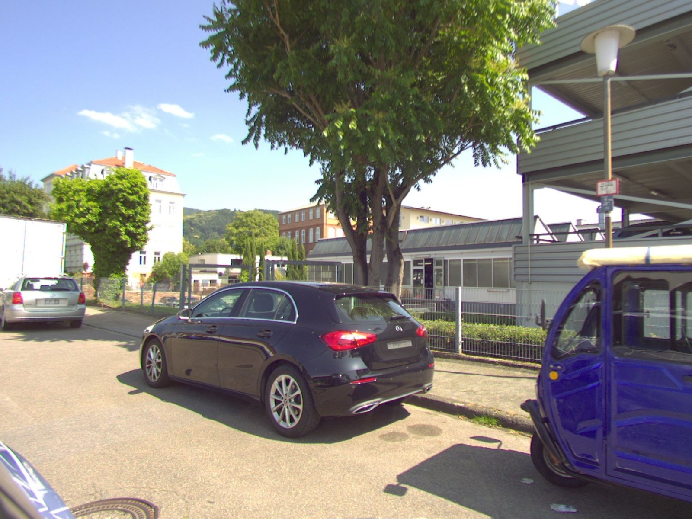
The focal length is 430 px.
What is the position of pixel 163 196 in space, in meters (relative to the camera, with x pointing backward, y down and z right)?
(-65.23, -9.08, -26.89)

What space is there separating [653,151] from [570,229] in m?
23.0

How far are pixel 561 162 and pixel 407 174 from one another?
4.99 meters

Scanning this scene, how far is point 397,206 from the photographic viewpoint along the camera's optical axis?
1091cm

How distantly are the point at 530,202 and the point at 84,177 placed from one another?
62.8m

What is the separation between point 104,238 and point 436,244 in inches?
926

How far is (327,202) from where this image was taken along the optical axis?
11864mm

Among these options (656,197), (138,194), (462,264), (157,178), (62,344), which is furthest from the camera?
(157,178)

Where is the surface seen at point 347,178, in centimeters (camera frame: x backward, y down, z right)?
(-1015, -185, 6)

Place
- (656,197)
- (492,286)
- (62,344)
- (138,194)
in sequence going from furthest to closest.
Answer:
(492,286) → (138,194) → (656,197) → (62,344)

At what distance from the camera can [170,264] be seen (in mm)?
64243

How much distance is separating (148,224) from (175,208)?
50.1 m

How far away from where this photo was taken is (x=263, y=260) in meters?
70.3

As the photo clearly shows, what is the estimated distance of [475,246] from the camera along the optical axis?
3071 cm

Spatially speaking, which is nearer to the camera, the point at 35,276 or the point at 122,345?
the point at 122,345

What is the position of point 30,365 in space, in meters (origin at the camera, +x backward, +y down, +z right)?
(-8.16, 1.87, -5.73)

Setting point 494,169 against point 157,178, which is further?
point 157,178

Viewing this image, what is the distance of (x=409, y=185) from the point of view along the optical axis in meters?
11.2

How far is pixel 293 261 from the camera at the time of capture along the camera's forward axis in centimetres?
7362

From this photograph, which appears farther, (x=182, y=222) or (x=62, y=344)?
(x=182, y=222)

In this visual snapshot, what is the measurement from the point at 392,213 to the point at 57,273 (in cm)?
1232

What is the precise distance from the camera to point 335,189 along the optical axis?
1123cm

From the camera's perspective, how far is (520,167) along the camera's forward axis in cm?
1274
